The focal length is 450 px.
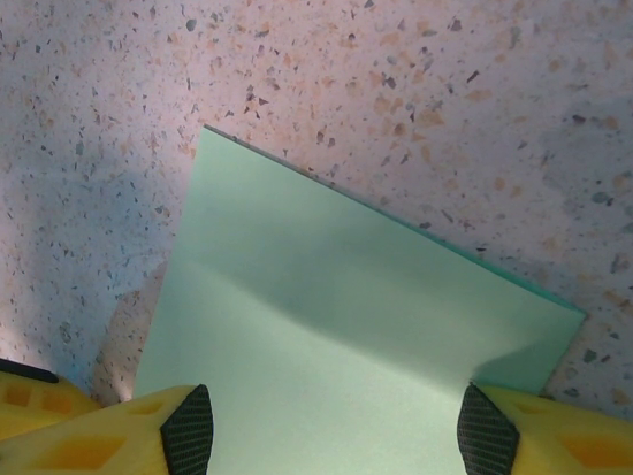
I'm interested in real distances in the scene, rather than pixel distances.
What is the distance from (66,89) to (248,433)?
0.125 m

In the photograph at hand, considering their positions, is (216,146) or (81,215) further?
(81,215)

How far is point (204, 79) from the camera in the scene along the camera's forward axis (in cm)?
11.9

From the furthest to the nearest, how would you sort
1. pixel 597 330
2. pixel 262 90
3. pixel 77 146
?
pixel 77 146 → pixel 262 90 → pixel 597 330

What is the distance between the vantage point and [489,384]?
89mm

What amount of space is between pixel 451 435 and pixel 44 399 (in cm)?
13.6

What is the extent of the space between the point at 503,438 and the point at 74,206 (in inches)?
5.93

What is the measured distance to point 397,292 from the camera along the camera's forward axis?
3.82 inches

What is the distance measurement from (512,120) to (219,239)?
3.09 inches

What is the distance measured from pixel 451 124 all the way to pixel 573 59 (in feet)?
0.074

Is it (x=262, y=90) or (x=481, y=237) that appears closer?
(x=481, y=237)

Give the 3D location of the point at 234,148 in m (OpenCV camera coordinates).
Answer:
(-0.021, -0.023, 0.116)

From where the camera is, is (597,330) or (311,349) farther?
(311,349)

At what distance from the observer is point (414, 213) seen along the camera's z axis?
9.3 cm

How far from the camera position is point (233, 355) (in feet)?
0.416

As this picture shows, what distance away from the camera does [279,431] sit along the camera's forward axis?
0.398ft

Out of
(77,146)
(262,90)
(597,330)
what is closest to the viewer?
(597,330)

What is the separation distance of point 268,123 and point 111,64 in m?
0.063

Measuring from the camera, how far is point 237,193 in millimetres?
118

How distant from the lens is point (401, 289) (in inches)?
3.80

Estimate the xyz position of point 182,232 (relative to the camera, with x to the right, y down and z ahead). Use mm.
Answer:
(-39, -1, 131)

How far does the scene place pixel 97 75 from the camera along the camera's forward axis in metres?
0.142

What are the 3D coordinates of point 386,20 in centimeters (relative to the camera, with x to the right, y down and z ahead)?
(1.4, -4.4, 9.0)
